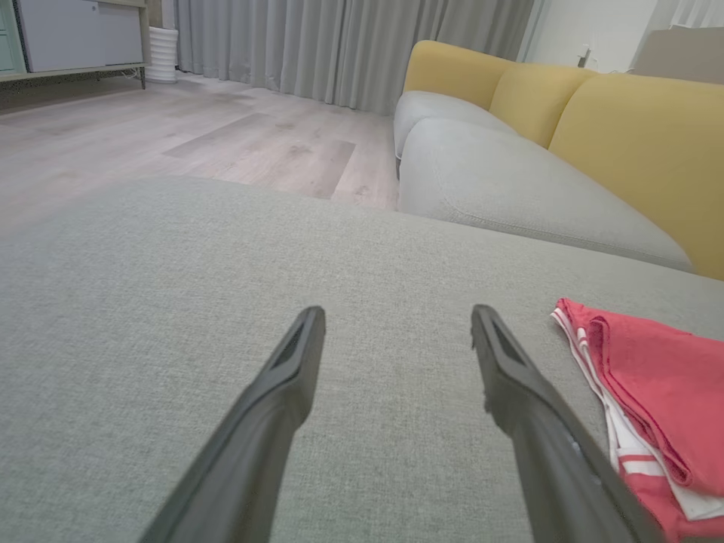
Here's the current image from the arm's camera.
distance point (x=202, y=361) and point (x=558, y=441)
Answer in inches.
8.2

Estimate depth: point (x=558, y=441). Answer in inches.
2.5

Tell me how far into the scene point (x=283, y=110) sits, measured from the camera. Answer in inches.
114.0

Tell me the distance from the camera to point (x=637, y=360). Answer in inches.
9.4

How far off is point (x=256, y=102) from whoever took this picture in inches?
115.6

Say which is more distant from the camera: point (x=455, y=141) or point (x=473, y=382).
point (x=455, y=141)

Depth of point (x=202, y=361) from the viewer in inches?
8.8

